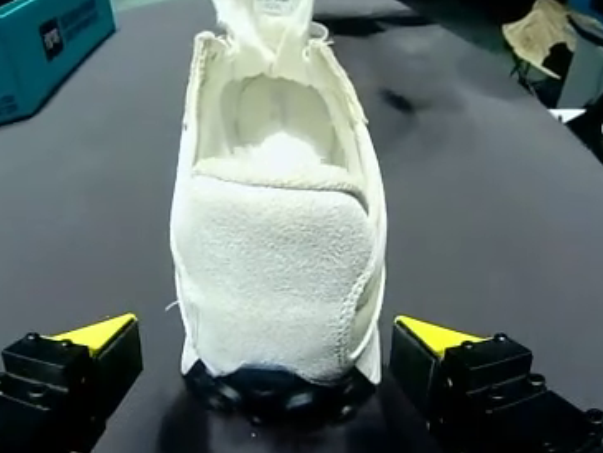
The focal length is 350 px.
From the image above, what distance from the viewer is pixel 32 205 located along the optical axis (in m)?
0.23

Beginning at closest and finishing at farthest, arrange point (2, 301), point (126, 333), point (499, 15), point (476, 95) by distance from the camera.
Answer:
point (126, 333)
point (2, 301)
point (476, 95)
point (499, 15)

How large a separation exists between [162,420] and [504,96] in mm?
436

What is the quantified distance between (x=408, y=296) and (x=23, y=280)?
247 mm

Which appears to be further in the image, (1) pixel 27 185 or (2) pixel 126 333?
(1) pixel 27 185

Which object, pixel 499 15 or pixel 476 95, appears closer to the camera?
pixel 476 95

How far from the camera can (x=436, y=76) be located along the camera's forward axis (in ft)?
1.19

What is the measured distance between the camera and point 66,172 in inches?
10.11

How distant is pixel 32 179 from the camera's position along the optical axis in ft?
0.82

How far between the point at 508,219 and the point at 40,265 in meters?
0.33

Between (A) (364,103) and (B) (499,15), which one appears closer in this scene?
(A) (364,103)

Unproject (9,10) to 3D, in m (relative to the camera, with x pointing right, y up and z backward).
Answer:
(-0.627, 0.450, -0.440)

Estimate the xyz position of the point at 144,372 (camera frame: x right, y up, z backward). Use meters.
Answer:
(-0.077, -0.075, -0.153)

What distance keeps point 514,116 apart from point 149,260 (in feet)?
1.20

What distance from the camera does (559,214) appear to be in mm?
218

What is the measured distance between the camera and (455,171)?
0.25 m

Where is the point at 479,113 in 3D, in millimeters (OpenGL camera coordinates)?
(183, 111, -310)

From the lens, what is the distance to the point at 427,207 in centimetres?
22.5

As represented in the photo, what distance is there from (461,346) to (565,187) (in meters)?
0.25

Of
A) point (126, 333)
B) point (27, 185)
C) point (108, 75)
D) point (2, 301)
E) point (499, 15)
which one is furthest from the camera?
point (499, 15)

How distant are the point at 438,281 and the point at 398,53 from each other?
0.34m

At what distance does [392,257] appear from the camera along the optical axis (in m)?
0.20

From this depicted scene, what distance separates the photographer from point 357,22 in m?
0.50
